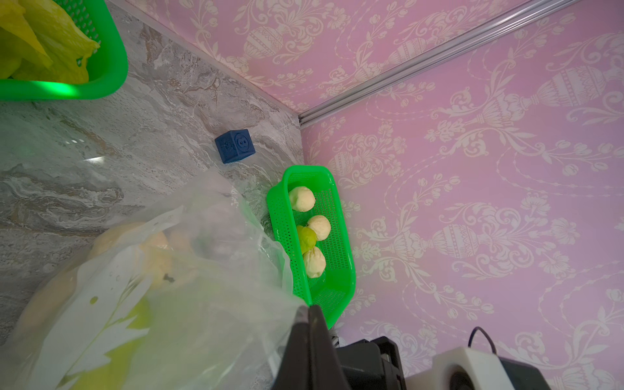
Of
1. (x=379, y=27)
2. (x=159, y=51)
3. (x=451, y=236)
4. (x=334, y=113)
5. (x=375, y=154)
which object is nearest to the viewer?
(x=159, y=51)

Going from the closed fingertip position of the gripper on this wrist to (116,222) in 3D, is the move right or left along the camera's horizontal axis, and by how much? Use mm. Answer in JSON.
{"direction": "left", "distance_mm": 275}

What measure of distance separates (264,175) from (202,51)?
0.989ft

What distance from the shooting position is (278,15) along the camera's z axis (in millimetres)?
460

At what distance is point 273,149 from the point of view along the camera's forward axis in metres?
0.64

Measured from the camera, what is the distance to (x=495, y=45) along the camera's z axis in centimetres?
55.3

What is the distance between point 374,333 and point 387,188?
414 millimetres

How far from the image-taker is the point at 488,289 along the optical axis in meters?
0.53

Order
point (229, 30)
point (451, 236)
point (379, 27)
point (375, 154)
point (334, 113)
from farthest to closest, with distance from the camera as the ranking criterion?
point (334, 113) → point (375, 154) → point (451, 236) → point (379, 27) → point (229, 30)

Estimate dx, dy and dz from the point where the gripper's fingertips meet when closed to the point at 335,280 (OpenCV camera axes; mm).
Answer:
(83, 212, 597)

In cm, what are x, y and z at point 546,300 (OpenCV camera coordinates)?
(51.3, 22.2, 47.2)

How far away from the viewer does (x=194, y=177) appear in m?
0.42

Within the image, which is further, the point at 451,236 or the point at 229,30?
the point at 451,236

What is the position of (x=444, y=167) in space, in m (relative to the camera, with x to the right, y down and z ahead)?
(0.368, -0.061, 0.595)

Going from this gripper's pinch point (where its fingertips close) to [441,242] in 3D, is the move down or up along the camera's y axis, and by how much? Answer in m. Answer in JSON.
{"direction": "down", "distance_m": 0.077}

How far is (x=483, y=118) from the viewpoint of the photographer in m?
0.56

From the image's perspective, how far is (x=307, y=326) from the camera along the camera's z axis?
80 mm

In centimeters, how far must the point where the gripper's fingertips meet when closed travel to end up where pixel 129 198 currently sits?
36.1

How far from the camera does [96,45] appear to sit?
26.2cm

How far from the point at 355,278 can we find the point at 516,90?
620 mm

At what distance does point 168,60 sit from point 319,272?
0.56 meters

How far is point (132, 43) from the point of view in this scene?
1.240 ft

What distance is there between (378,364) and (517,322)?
56.4 centimetres

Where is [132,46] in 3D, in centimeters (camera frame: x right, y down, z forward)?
(-30.7, -23.5, 37.8)

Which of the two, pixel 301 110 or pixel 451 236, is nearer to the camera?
pixel 451 236

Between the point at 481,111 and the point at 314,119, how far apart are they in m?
0.51
